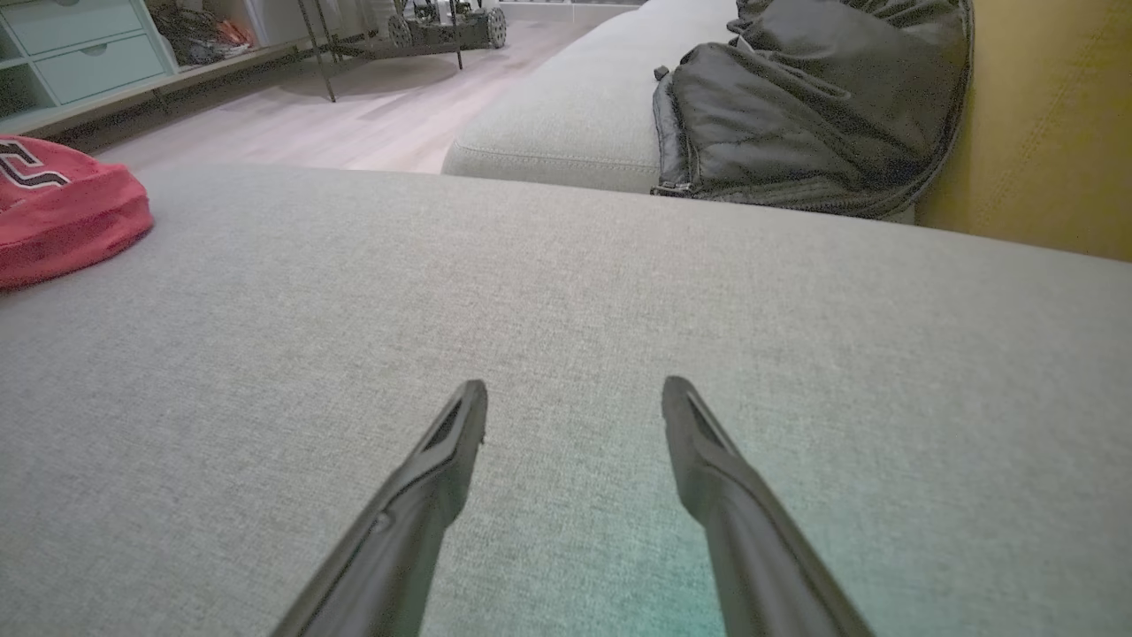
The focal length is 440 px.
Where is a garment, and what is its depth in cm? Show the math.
Location: (807, 111)
Edges: (654, 108), (961, 108)
Span in the image = 961 - 654 = 307 px
True span ≈ 28.6 cm
Depth = focal length · true span / span in the image = 440 · 28.6 / 307 = 41.0 cm
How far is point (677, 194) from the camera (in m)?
0.410
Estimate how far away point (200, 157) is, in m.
1.451
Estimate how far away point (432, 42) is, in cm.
236.2
